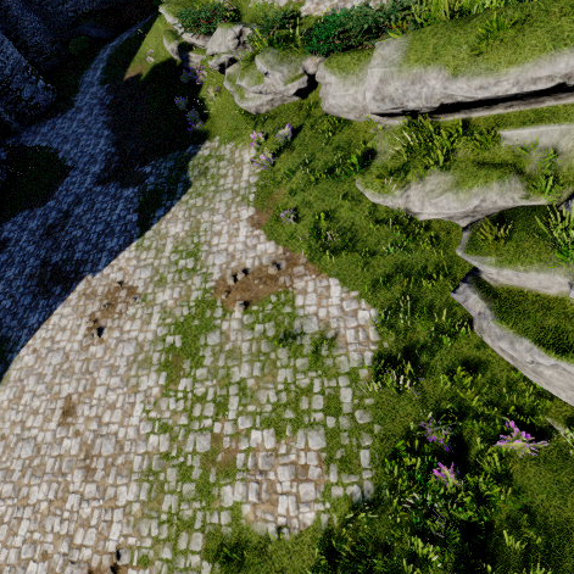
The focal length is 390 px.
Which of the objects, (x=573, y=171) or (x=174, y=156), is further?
(x=174, y=156)

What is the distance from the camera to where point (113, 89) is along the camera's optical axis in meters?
22.2

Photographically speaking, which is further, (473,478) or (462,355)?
(462,355)

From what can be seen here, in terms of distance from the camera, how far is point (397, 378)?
9128 millimetres

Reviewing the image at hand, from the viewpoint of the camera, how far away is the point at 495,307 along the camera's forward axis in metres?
7.89

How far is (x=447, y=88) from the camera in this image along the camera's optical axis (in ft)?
30.2

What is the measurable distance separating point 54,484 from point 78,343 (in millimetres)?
4124

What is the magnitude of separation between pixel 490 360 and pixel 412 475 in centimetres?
291

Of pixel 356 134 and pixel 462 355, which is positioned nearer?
pixel 462 355

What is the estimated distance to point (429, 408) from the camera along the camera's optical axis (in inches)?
335

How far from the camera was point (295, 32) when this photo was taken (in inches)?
541

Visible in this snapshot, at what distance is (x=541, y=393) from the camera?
808cm

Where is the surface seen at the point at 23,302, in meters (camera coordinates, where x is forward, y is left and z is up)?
(14.33, 10.31, -0.62)

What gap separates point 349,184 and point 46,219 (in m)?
14.0

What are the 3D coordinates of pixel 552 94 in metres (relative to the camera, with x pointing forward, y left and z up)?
(8.67, -5.51, 4.05)

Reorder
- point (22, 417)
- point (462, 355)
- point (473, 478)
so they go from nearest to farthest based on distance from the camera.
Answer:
1. point (473, 478)
2. point (462, 355)
3. point (22, 417)

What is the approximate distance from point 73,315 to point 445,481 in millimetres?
11842

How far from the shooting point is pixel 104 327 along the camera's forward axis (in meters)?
12.1

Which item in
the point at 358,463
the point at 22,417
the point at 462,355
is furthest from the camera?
the point at 22,417

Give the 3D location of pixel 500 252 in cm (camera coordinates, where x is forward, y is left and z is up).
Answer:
(829, -424, 70)

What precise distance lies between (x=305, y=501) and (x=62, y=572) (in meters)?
5.94

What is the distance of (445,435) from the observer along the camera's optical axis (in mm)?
8236

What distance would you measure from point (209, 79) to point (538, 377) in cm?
1738
